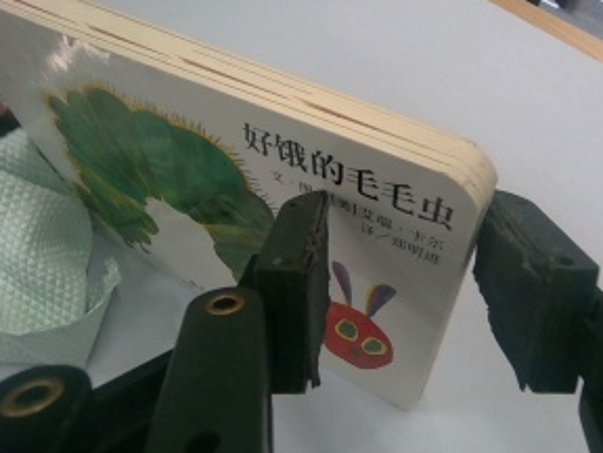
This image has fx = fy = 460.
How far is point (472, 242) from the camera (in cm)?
9.0
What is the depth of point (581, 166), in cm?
26.9
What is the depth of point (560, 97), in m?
0.32
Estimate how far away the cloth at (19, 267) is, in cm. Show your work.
Actual size ≈ 9.5 cm
Opposite edges: (19, 131), (19, 361)
Size in the image = 361 − 131 = 230 px
Distance = focal length × actual size ÷ size in the image = 460 × 9.5 ÷ 230 = 19.0 cm
